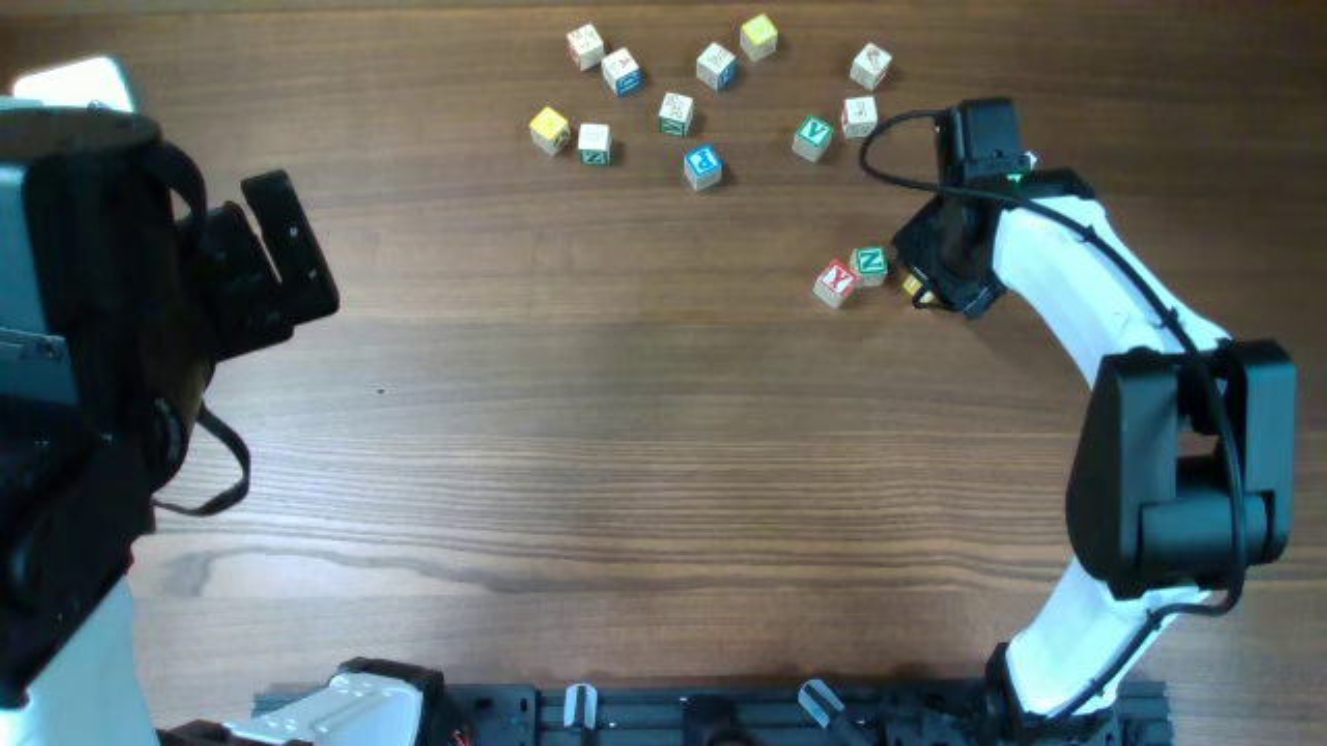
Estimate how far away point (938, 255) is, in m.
0.787
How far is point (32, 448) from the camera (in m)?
0.259
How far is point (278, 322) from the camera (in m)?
0.425
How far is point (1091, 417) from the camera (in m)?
0.493
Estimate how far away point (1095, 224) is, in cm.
59.7
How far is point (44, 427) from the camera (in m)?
0.293
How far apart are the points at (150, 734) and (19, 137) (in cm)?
21.6
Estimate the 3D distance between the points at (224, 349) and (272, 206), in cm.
6.8
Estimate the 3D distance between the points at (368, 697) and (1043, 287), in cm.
51.1
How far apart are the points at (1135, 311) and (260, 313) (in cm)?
44.4
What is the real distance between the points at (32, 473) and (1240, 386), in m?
0.530
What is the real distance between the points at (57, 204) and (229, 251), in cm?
13.0
